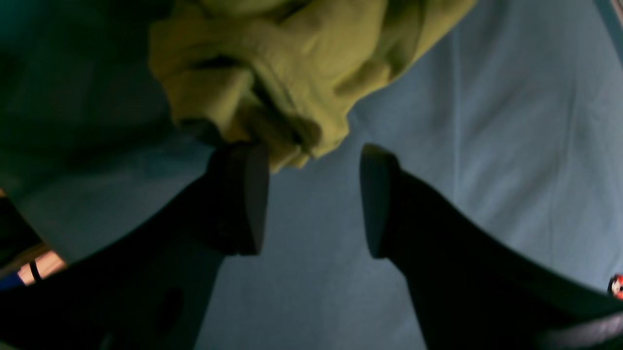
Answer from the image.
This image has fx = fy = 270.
Q: How far from the spot at (180, 169) is the spot at (572, 219) (centimeters)?
A: 35.7
Q: Let me know the depth of the spot at (154, 174). Answer in centimeters.
A: 12.7
Q: If I'm looking through this camera, how far away is the spot at (572, 219) (centimeters)?
A: 26.5
Q: Give me the range from the camera to the spot at (125, 110). Answer in centimeters.
A: 12.2
Q: how far away is the spot at (121, 29) from the camera in this shot
Answer in centimeters.
A: 12.1
Q: How far is the spot at (423, 85) beyond the spot at (180, 169) as seen from the camera (centimeters)?
A: 6.0
